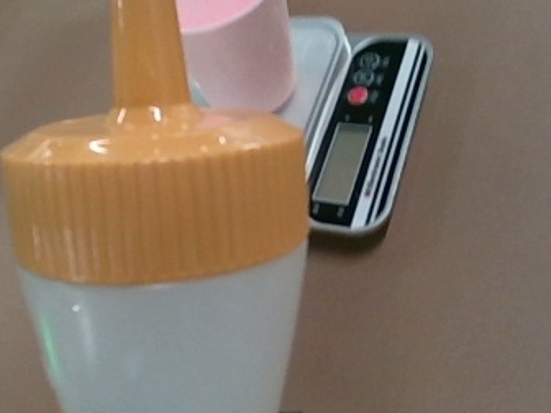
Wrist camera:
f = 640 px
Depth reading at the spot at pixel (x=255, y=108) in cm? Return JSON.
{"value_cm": 37.4}
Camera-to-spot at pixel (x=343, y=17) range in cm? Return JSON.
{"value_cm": 46.4}
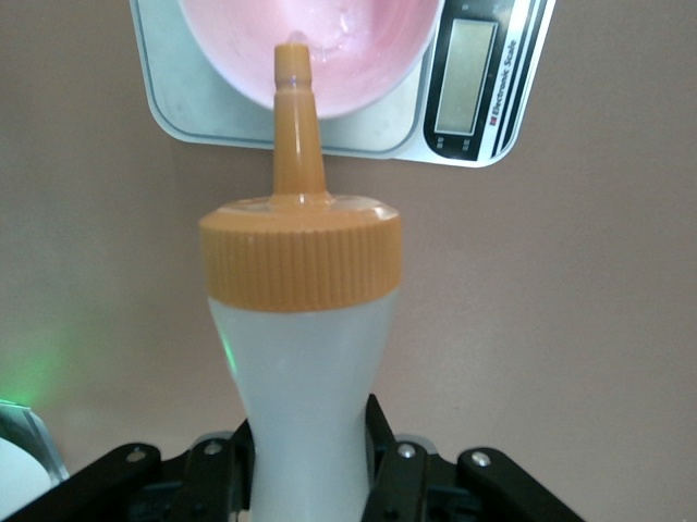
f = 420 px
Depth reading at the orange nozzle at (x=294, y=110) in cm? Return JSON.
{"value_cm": 10.9}
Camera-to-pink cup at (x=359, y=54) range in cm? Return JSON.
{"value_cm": 20.4}
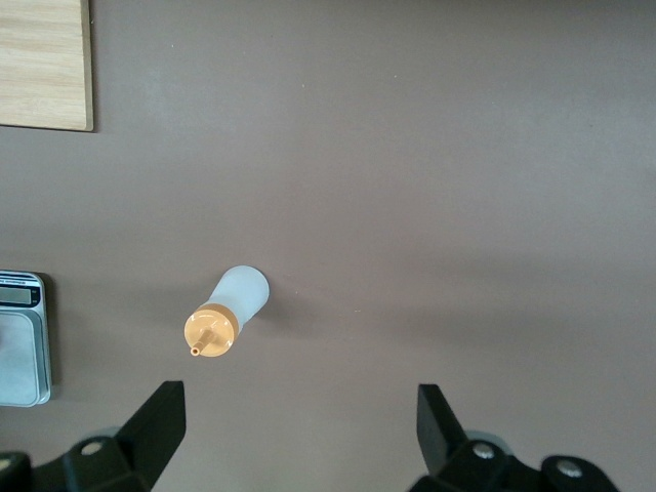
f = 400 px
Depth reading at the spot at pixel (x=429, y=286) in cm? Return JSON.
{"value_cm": 55.5}
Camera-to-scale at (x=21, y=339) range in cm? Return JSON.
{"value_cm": 55.4}
